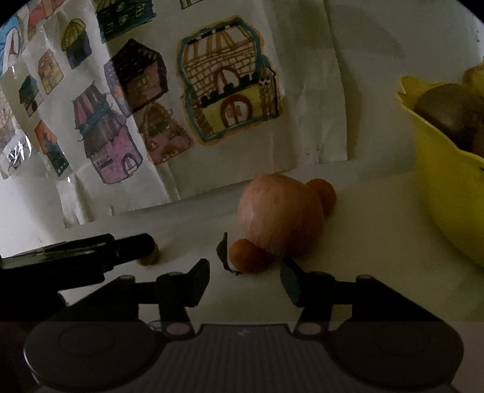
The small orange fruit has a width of 34 millimeters.
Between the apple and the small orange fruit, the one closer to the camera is the apple.
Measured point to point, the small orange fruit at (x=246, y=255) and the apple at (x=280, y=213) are 44 millimeters apart.
